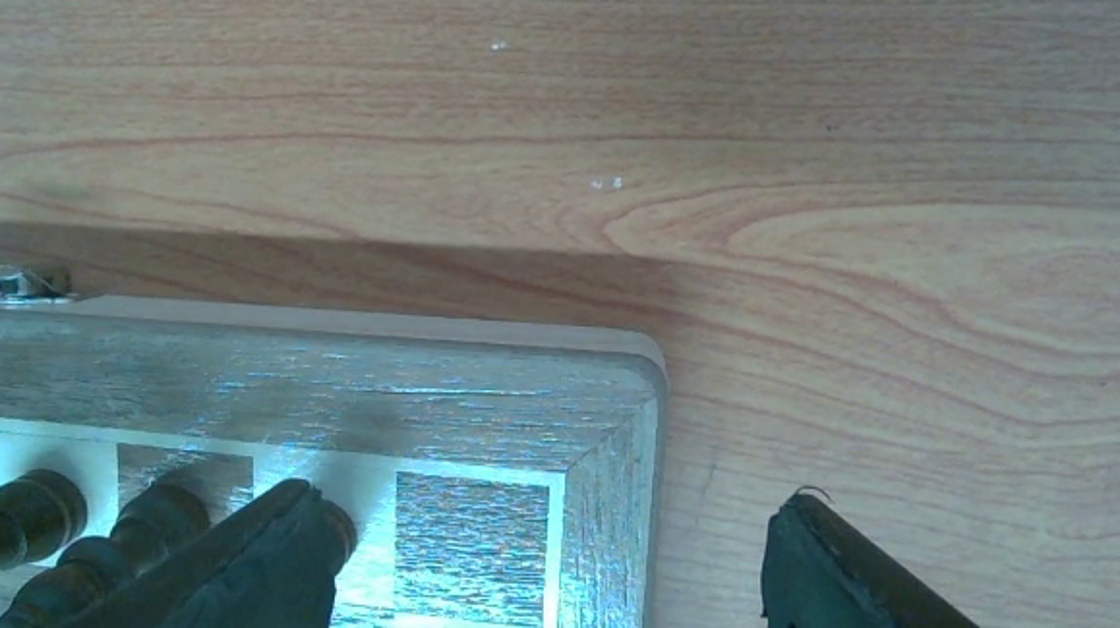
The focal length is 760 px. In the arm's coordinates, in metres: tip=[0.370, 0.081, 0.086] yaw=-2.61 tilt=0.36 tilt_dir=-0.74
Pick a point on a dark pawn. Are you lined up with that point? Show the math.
Dark pawn: pixel (163, 516)
Where the gripper would land: (584, 413)
Gap right in the image ≈ -0.083 m
Gap up in the image ≈ -0.022 m
Image right, in the arm's axes = (cos(yaw), sin(yaw)) = (cos(-2.61), sin(-2.61)) = (-0.862, -0.507)
Image up, in the arm's axes = (-sin(yaw), cos(yaw)) = (0.507, -0.862)
Move = gap right × image right + gap up × image up = -0.083 × (-0.862, -0.507) + (-0.022) × (0.507, -0.862) = (0.060, 0.061) m
Target = tip + move = (0.370, 0.081) + (0.060, 0.061) = (0.430, 0.142) m
Distance to move = √(0.060² + 0.061²) = 0.086 m
Lined up (within 0.02 m)? 0.086 ≥ 0.02, so no
